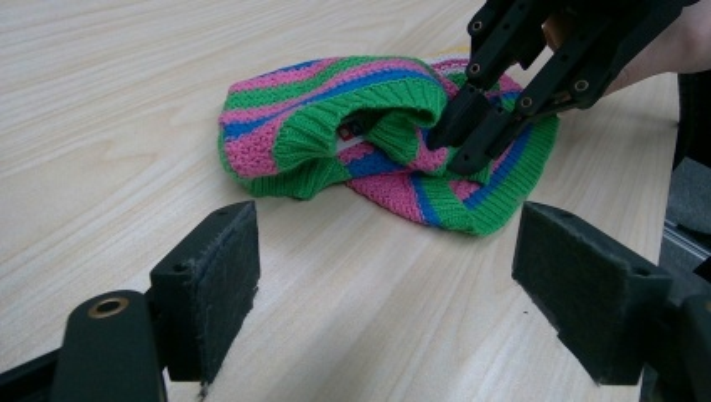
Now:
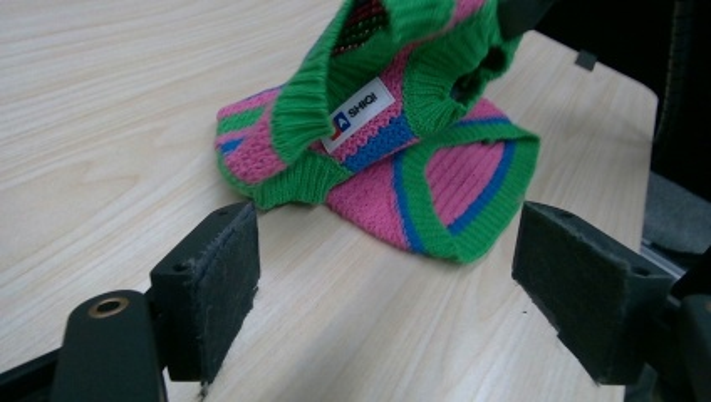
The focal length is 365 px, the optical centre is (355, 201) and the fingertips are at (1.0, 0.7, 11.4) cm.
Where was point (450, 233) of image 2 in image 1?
[466, 207]
